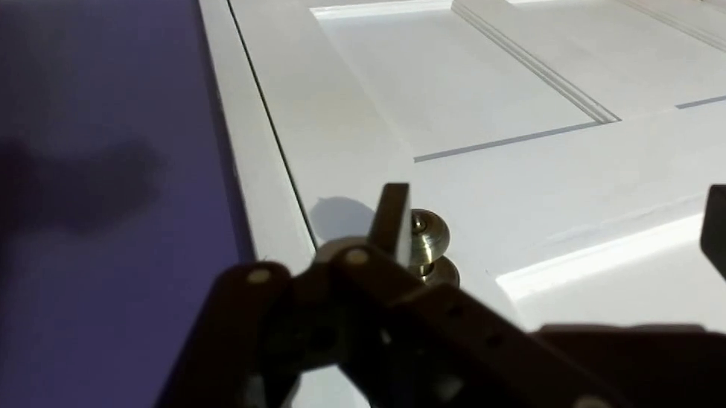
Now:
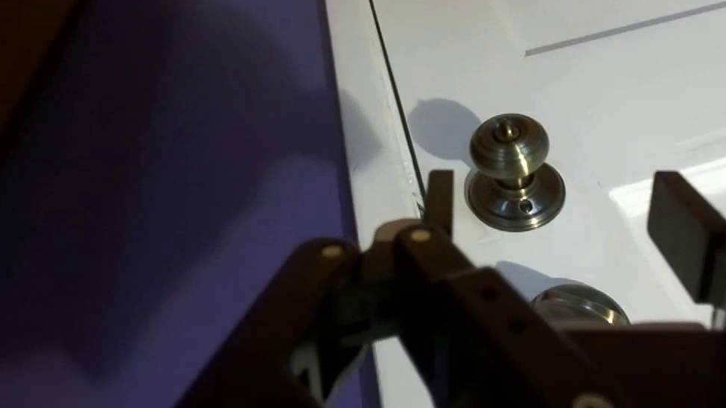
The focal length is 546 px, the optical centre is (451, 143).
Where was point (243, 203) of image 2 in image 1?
[137, 298]
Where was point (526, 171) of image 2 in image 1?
[430, 259]
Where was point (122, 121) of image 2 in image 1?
out of view
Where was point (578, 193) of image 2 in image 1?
[469, 279]
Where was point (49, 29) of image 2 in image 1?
out of view
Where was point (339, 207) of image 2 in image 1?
hidden
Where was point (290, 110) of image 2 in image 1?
[186, 205]
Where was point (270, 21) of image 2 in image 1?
[159, 118]
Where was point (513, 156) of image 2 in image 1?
[420, 246]
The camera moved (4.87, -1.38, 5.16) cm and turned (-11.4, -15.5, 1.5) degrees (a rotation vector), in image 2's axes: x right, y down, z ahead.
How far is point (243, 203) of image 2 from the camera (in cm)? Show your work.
Same point in image 1: (137, 298)
Lens distortion: small
Corrected for the turn = (137, 298) rotated by (11.4, 15.5, -1.5) degrees = (320, 180)
Shift in x = 320 - 243 = 77 px
Pixels from centre = 320 - 451 = -131 px
Depth = (focal length · move right - pixels from centre · move ahead) / shift = (546 · 4.87 - (-131) · 5.16) / 77 = (2659.02 - (-675.96)) / 77 = 3334.98 / 77 = 43.3 cm
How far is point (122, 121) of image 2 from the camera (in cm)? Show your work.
Same point in image 1: out of view, so can't triangulate
Depth by eye ≈ 52.3 cm
